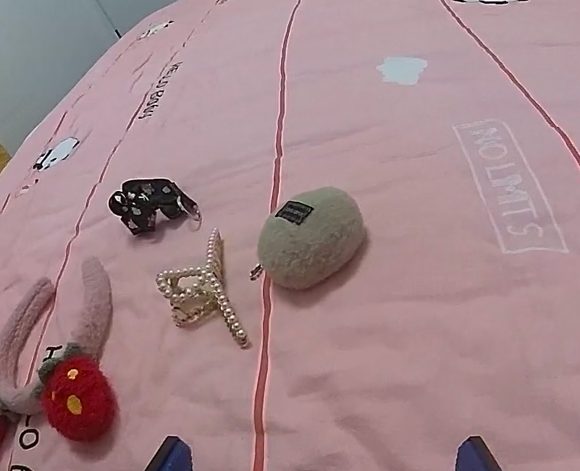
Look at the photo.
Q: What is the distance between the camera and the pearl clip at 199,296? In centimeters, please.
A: 32.0 centimeters
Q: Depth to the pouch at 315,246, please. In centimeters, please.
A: 27.6 centimeters
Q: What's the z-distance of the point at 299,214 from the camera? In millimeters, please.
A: 289 millimeters
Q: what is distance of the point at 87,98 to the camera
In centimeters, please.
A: 88.0 centimeters
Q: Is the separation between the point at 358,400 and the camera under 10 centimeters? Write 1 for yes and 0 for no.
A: 0
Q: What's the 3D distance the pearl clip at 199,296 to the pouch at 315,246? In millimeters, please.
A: 100 millimeters
